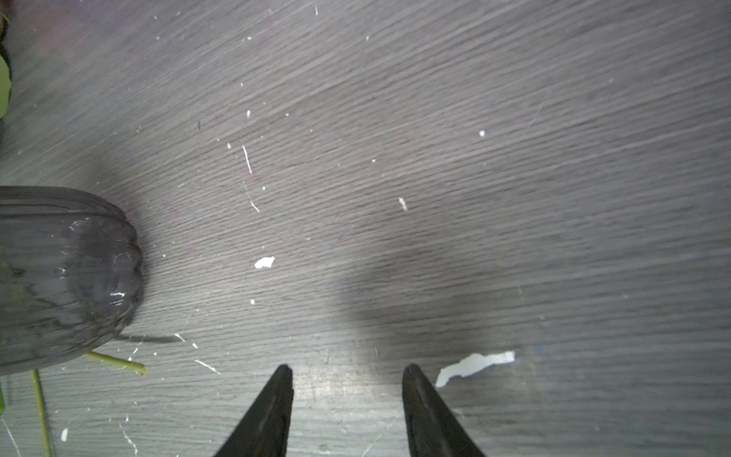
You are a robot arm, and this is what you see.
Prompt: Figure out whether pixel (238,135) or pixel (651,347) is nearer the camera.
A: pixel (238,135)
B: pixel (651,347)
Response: B

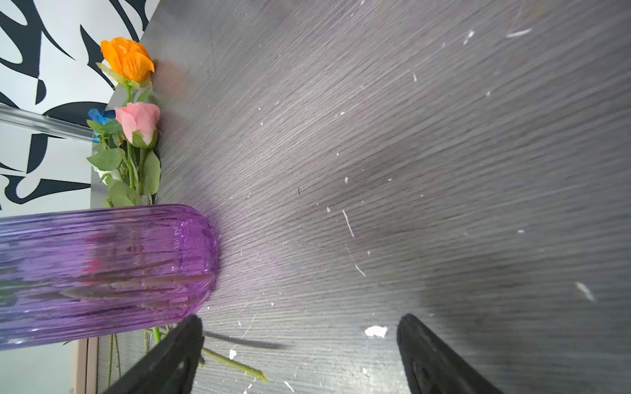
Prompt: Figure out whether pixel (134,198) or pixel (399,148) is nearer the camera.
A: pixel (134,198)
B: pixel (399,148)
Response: B

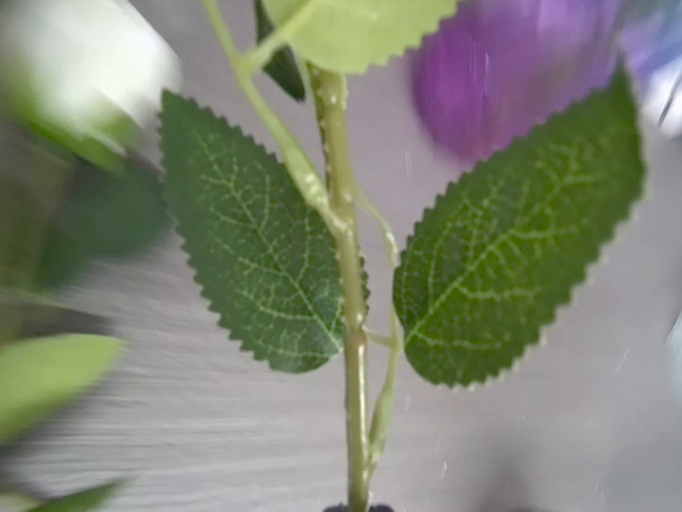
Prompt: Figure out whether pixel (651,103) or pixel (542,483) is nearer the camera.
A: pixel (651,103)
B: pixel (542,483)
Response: B

